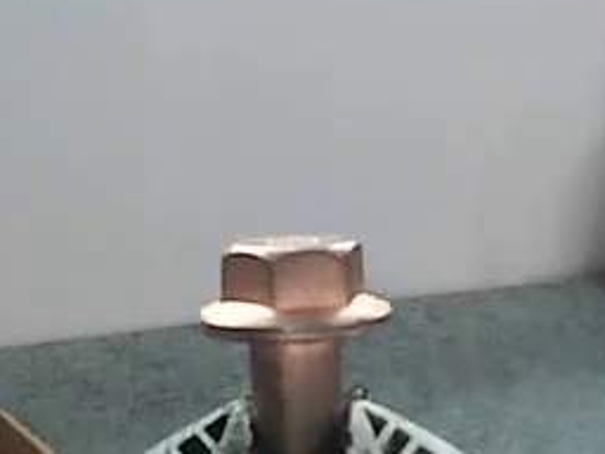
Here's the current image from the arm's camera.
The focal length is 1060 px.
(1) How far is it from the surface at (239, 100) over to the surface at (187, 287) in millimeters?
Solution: 107
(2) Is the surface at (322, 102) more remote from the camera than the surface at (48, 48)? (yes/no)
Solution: yes
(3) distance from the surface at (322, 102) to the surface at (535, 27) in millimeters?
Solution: 143
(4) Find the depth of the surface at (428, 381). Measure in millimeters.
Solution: 578
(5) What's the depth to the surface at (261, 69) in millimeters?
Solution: 550
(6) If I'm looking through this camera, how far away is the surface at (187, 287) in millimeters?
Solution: 583
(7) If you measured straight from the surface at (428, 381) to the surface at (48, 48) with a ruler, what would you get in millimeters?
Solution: 262
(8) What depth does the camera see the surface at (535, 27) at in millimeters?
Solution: 624
